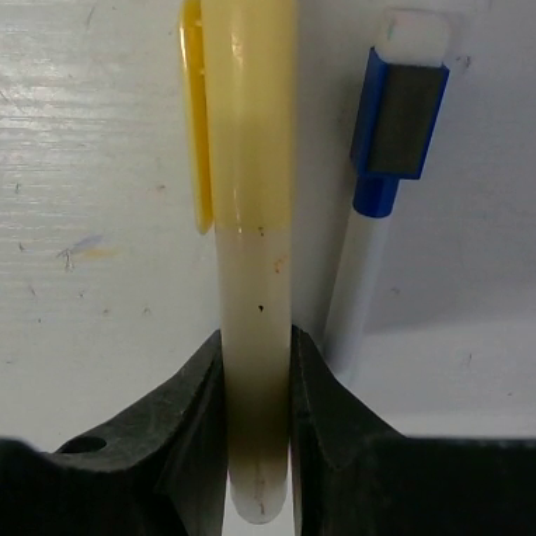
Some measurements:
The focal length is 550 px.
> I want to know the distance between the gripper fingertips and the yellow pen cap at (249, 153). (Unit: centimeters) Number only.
6.6
